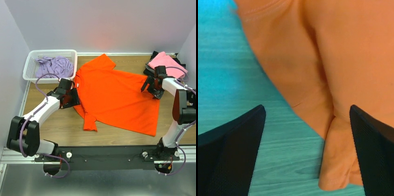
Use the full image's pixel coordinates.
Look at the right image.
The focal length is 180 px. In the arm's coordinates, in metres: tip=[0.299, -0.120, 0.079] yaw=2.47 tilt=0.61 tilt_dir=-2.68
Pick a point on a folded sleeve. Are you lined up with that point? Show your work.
Folded sleeve: at (343, 159)
Spot straight below the gripper: (292, 85)
Offset right in the picture ~ 0.063 m
Offset up in the picture ~ -0.110 m
Picture right, in the arm's axes = (cos(yaw), sin(yaw)) = (cos(2.47), sin(2.47)) = (-0.783, 0.622)
Picture up, in the arm's axes = (-sin(yaw), cos(yaw)) = (-0.622, -0.783)
Move = offset right * picture right + offset up * picture up = 0.063 * (-0.783, 0.622) + (-0.110) * (-0.622, -0.783) = (0.019, 0.125) m
Goal = tip + move = (0.299, -0.120) + (0.019, 0.125) = (0.318, 0.005) m
Length of the move = sqrt(0.019**2 + 0.125**2) = 0.126 m
Lined up (within 0.02 m)? 0.126 >= 0.02, so no
